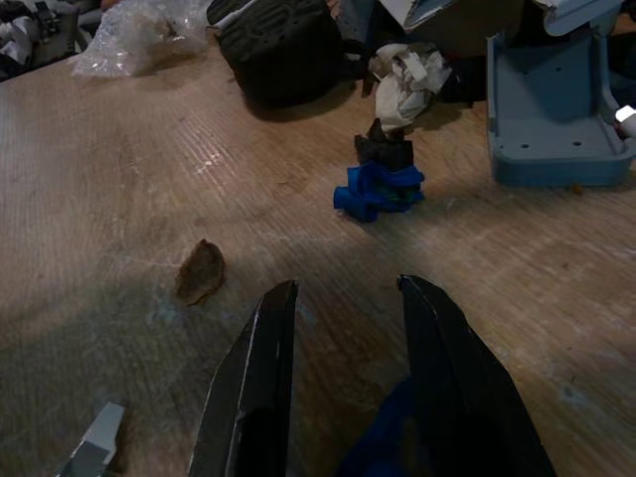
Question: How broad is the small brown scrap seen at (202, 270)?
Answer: 1.8 cm

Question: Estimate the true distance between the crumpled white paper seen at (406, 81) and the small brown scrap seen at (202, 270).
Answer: 12.7 cm

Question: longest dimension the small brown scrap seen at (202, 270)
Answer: 2.5 cm

